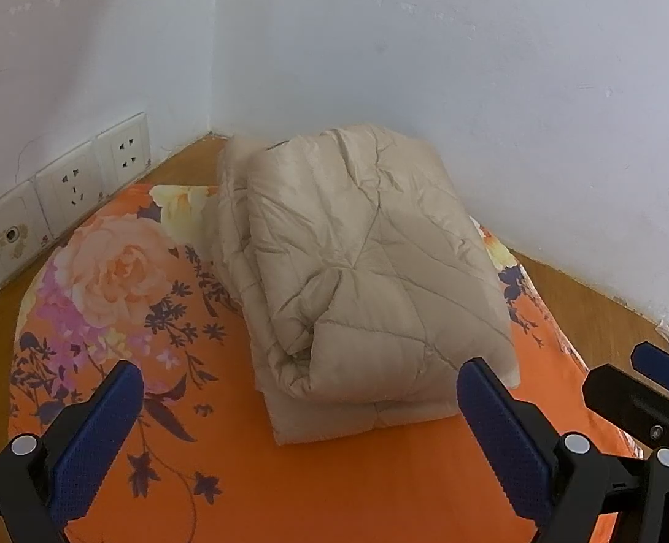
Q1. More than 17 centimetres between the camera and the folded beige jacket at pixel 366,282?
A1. yes

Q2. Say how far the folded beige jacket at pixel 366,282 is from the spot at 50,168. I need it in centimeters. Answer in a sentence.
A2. The Euclidean distance from the folded beige jacket at pixel 366,282 to the spot at 50,168 measures 37.2 centimetres.

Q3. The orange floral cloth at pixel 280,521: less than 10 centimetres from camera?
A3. no

